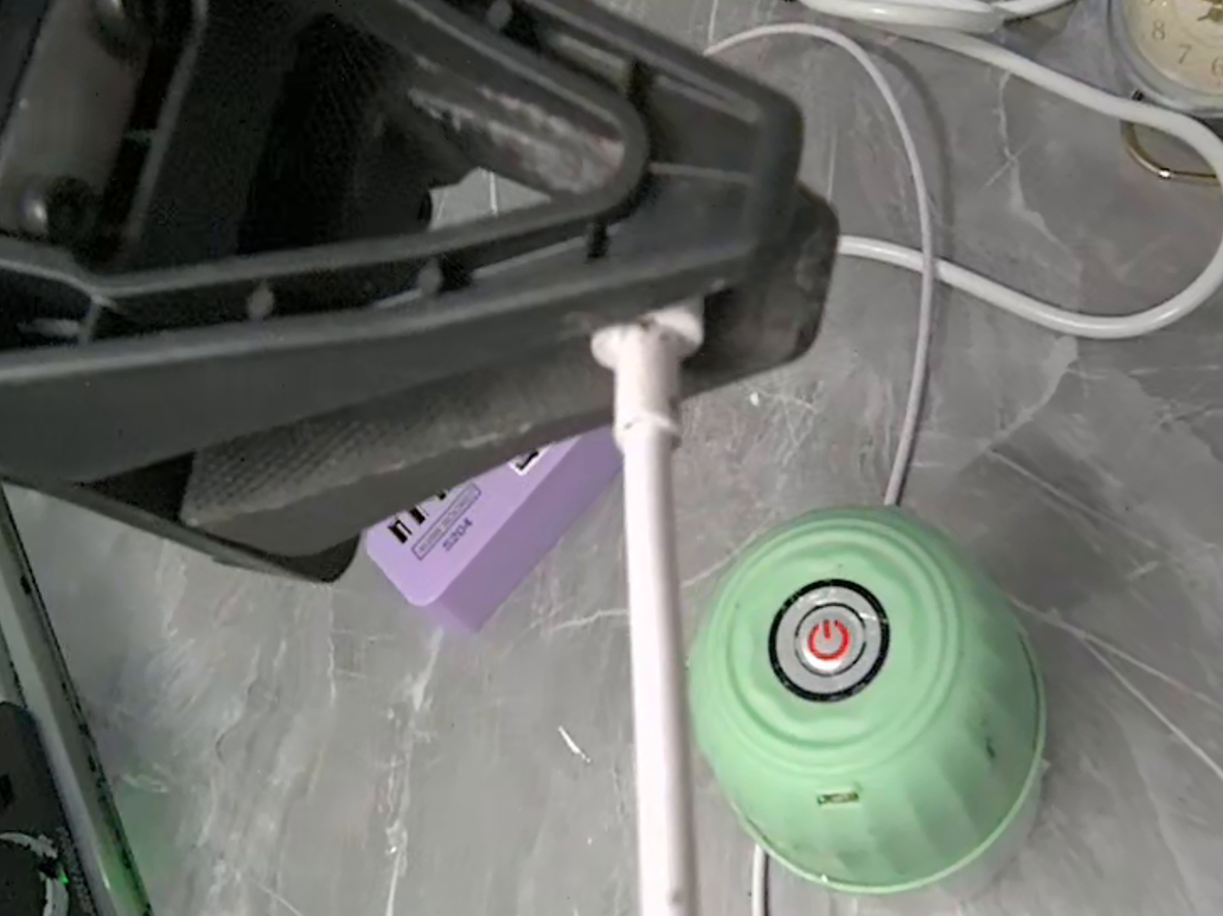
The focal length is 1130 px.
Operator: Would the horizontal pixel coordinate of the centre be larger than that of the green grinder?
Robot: No
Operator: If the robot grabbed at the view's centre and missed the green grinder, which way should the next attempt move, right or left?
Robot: Right
